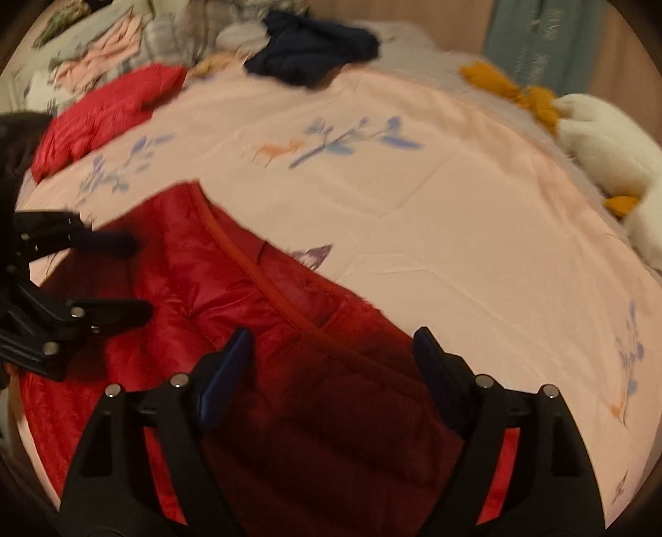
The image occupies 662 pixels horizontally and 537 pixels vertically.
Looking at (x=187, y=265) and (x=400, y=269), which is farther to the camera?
(x=400, y=269)

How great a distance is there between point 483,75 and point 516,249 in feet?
1.858

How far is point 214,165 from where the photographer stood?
0.293 m

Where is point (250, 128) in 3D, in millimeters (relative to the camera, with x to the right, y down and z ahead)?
(-127, -211, 345)

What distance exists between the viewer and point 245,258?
14.3 centimetres

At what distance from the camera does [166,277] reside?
134mm

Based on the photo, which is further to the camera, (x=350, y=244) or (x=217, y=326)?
(x=350, y=244)

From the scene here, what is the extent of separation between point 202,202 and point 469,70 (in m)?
0.741

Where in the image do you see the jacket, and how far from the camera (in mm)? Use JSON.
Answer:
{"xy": [248, 298], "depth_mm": 130}

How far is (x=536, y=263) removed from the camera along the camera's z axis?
23.9 centimetres

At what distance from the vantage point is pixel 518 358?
0.180m

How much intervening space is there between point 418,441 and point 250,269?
123mm

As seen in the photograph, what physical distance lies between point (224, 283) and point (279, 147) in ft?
0.825

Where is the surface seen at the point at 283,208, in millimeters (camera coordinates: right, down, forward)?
(-49, -56, 255)

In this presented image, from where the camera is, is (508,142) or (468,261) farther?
(508,142)

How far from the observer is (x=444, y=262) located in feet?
0.762

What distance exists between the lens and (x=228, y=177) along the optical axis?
27.9 cm

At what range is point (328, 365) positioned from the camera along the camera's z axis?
11.2 cm
